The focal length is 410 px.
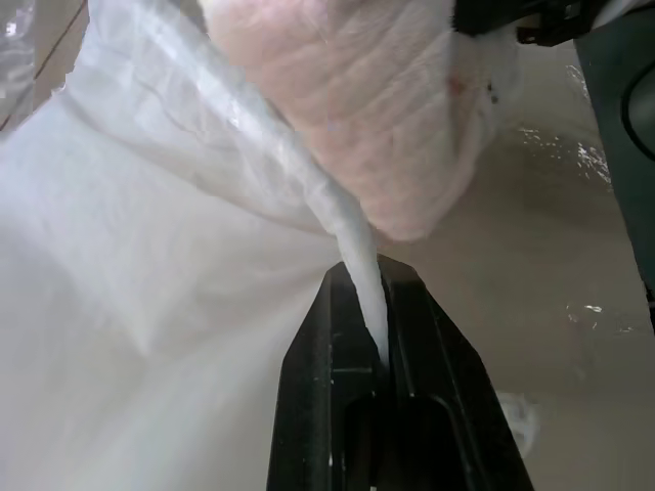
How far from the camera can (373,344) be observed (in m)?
0.063

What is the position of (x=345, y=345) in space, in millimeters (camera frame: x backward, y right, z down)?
(-62, 2, 15)

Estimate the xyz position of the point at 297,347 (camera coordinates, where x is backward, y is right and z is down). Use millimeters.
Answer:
(-64, -5, 16)

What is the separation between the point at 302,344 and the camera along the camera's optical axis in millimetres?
64

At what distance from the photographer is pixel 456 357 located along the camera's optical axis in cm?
6.2

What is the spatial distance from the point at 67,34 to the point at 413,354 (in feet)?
0.634

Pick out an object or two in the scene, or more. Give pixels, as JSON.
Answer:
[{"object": "towel", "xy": [359, 102]}]

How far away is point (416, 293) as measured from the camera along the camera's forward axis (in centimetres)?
7.0

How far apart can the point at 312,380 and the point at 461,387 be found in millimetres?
21

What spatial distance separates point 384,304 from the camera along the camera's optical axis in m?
0.068

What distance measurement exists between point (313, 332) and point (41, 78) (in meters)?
0.160

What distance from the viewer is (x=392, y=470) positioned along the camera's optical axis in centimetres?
6.1

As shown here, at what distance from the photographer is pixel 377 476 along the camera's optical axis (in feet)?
0.204

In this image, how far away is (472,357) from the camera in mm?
63
